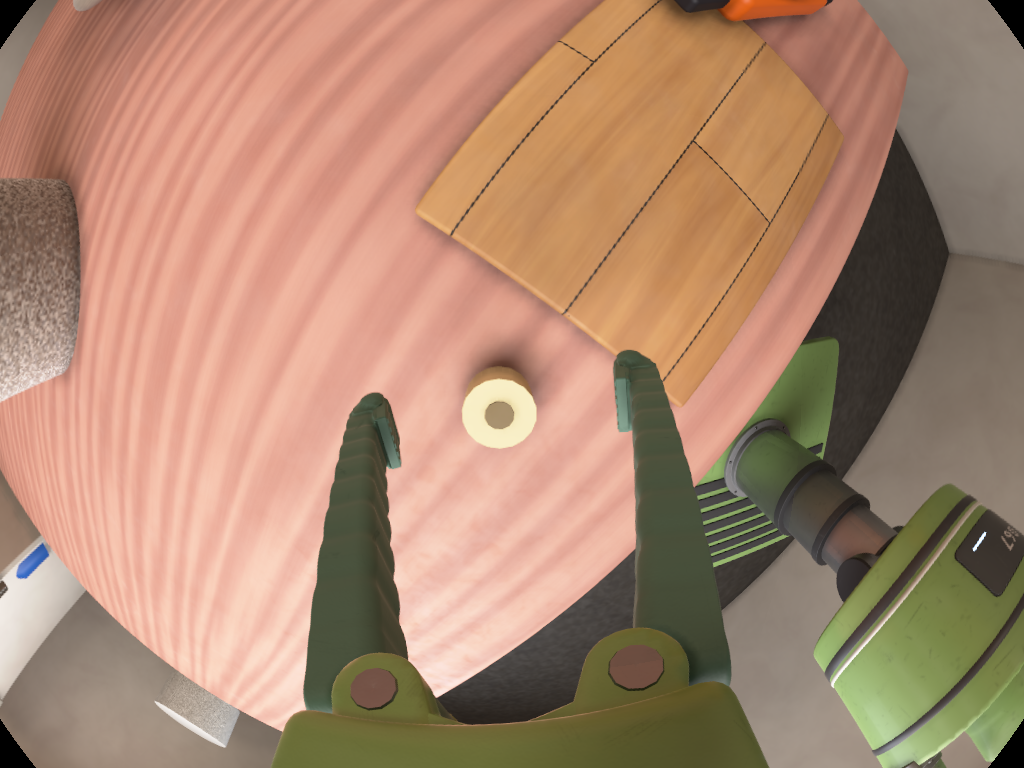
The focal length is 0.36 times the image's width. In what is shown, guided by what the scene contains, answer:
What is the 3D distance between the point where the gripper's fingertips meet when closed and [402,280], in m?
0.189

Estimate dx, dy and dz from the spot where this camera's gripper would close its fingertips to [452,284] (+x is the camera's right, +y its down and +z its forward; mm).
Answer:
(-52, -108, 115)

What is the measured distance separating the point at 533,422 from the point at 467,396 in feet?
0.219

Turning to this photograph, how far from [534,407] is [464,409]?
0.213 feet

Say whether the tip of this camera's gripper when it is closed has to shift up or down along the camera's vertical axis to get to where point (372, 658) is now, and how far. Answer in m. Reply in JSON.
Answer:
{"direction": "down", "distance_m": 0.041}

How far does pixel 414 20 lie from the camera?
252 mm

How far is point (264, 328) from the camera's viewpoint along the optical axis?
0.348 metres

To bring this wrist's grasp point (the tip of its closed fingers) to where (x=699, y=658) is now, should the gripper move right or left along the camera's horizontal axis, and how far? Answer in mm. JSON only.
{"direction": "right", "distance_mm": 39}

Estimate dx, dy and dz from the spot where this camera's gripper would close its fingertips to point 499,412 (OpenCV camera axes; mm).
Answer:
(-6, 16, 106)

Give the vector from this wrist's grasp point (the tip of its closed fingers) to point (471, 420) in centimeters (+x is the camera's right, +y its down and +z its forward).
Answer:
(-3.2, 2.3, 10.9)

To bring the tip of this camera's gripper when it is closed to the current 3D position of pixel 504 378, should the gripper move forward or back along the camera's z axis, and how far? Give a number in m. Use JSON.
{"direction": "forward", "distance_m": 0.102}

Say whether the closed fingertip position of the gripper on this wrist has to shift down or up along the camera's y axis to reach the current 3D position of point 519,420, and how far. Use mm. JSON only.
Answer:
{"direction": "down", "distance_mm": 24}

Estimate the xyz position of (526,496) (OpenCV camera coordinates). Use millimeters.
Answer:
(17, 134, 424)

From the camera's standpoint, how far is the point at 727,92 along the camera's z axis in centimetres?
27.2

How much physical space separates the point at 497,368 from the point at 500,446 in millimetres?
77

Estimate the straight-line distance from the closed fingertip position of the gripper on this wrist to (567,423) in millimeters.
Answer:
181

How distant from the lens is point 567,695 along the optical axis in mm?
1828

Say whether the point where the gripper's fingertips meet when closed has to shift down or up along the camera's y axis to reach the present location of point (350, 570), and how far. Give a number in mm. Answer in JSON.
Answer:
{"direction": "down", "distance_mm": 39}

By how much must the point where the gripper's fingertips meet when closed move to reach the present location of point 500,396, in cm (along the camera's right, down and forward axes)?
(-0.5, 0.1, 10.3)

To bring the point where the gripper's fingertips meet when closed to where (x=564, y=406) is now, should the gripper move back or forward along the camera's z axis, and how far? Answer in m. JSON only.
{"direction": "forward", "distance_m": 0.159}
